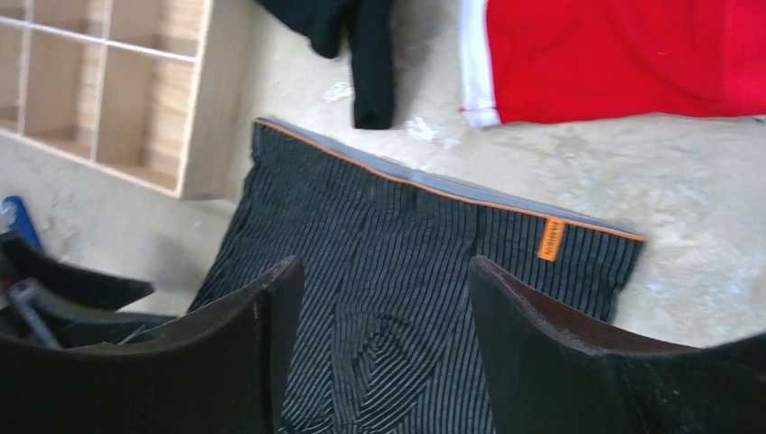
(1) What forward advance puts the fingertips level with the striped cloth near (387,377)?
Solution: About 2 centimetres.
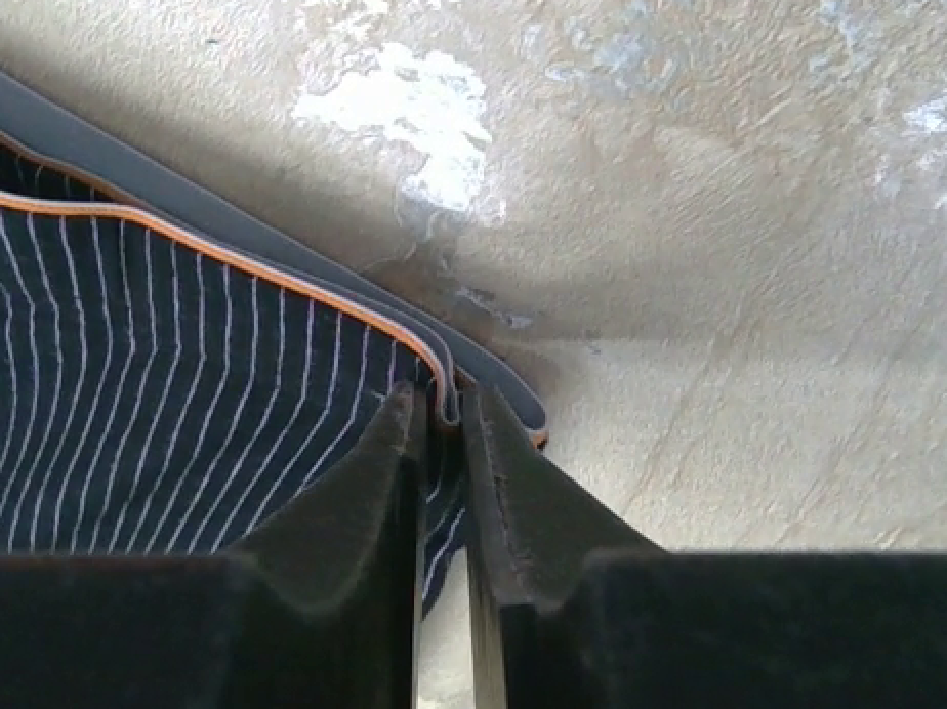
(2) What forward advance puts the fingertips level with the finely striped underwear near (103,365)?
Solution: About 3 centimetres.
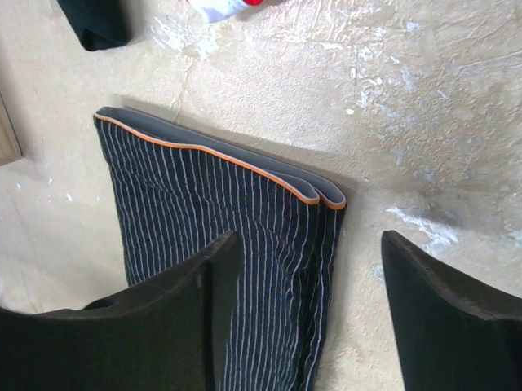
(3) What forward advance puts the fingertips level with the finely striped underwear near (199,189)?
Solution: About 4 centimetres.
